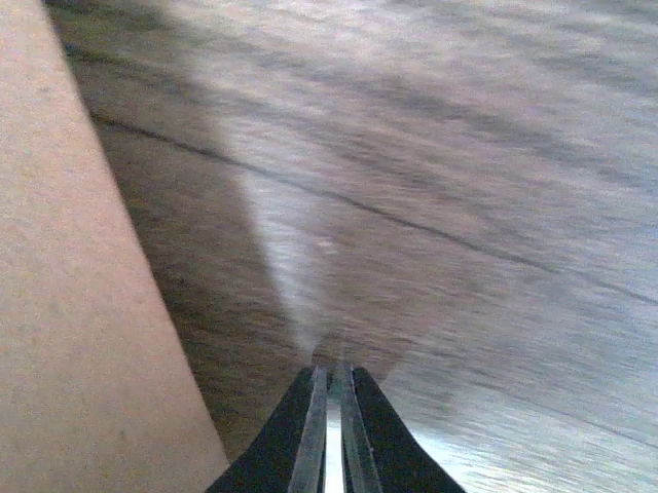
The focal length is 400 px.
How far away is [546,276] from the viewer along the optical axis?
80mm

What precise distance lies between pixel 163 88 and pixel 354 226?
4.9 centimetres

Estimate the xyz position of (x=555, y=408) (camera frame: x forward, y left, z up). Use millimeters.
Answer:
(89, -51, -36)

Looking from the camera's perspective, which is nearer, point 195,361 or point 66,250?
point 66,250

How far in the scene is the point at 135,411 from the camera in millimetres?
79

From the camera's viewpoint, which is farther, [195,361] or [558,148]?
[195,361]

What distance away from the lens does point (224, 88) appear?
81 mm

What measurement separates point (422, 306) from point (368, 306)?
0.01 metres

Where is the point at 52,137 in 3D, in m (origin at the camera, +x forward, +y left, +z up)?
(0.075, 0.052, 0.021)

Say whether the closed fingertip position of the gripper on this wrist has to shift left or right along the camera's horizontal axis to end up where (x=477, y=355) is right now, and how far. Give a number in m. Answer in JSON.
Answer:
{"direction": "right", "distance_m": 0.032}

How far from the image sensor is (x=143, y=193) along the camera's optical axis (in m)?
0.09

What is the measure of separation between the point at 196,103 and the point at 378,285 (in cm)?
5.4

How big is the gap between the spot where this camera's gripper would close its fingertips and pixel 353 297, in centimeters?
2.4

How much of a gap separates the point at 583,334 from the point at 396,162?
0.05m

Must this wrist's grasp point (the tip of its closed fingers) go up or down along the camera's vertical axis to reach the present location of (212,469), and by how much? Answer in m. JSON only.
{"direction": "down", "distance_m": 0.021}

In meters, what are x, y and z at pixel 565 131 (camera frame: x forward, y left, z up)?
(0.072, -0.043, 0.021)

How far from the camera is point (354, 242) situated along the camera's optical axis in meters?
0.09

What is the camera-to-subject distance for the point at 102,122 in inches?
3.44

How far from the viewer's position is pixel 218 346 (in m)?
0.10

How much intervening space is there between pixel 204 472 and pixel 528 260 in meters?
0.09

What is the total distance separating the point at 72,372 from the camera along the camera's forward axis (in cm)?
6.8

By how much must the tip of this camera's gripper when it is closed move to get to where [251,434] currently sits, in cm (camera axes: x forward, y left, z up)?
(1.1, 2.2, -1.6)

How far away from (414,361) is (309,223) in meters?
0.04

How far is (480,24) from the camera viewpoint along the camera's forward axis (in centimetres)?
6.9

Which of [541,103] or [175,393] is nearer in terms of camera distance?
[541,103]
